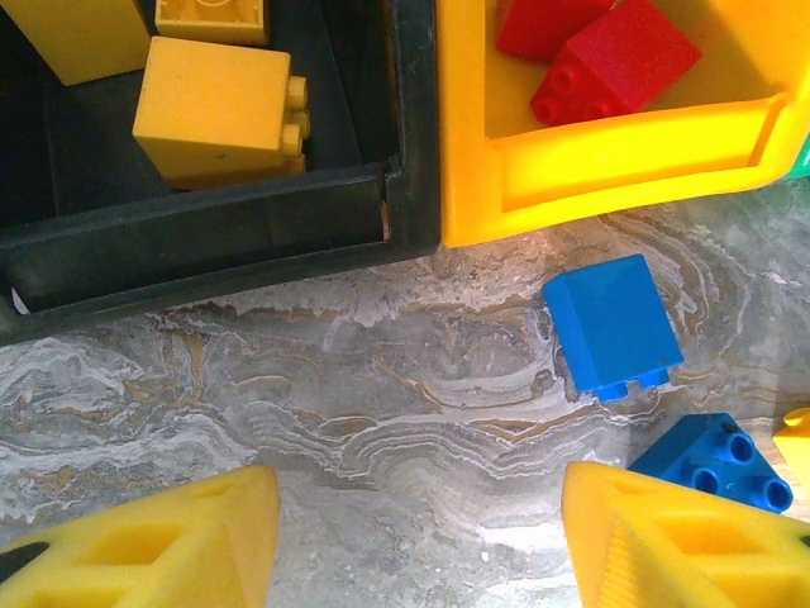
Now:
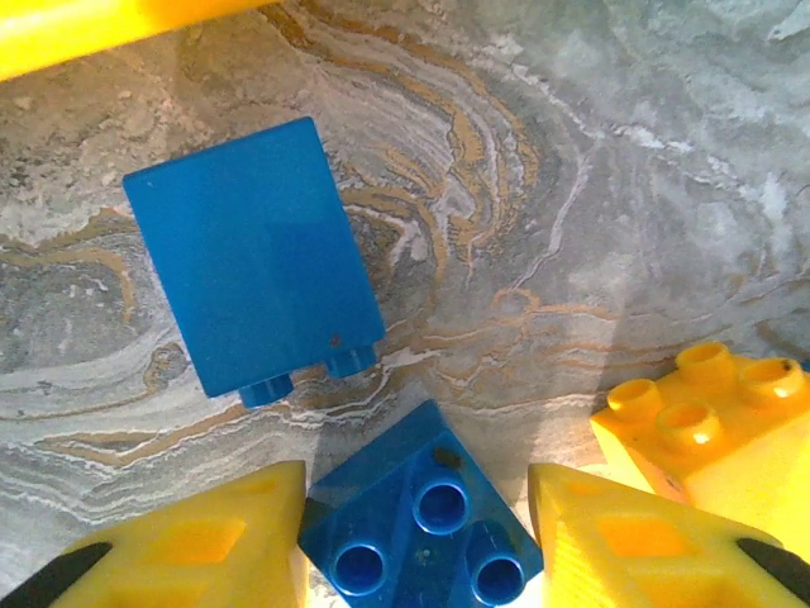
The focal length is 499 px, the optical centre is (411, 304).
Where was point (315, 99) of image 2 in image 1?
[615, 248]
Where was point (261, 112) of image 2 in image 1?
[589, 252]
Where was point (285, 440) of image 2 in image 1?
[607, 432]
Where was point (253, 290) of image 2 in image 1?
[621, 332]
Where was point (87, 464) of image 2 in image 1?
[497, 439]
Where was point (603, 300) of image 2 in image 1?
[769, 363]
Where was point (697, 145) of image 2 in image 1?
[803, 283]
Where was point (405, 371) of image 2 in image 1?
[669, 395]
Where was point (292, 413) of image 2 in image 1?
[610, 416]
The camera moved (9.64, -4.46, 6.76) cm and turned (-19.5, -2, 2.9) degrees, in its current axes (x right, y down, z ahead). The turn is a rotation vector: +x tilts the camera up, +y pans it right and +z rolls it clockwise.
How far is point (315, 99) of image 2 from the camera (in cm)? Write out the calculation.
In image 1: (615, 248)
Lens distortion: small
Without the rotation = (615, 248) rotated by (19.5, 2, -2.9) degrees = (651, 46)
Parallax in x = 651 − 315 = 336 px
Pixels from centre = 651 − 411 = 240 px
Depth = (focal length × move right − pixels from centre × move ahead) ÷ parallax = (499 × 9.64 − 240 × 6.76) ÷ 336 = (4810.36 − 1622.4) ÷ 336 = 3187.96 ÷ 336 = 9.5 cm
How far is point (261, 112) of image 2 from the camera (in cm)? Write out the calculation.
In image 1: (589, 252)
Lens distortion: small
Without the rotation = (589, 252) rotated by (19.5, 2, -2.9) degrees = (621, 53)
Parallax in x = 621 − 261 = 360 px
Pixels from centre = 621 − 411 = 210 px
Depth = (focal length × move right − pixels from centre × move ahead) ÷ parallax = (499 × 9.64 − 210 × 6.76) ÷ 360 = (4810.36 − 1419.6) ÷ 360 = 3390.76 ÷ 360 = 9.4 cm
